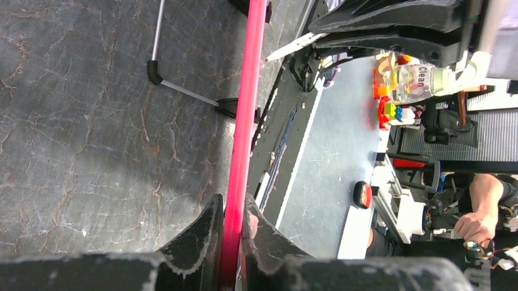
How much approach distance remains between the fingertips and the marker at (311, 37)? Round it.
20 centimeters

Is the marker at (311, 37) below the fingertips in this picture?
no

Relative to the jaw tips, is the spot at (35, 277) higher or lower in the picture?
lower

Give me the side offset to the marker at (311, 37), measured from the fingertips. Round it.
8 centimeters right

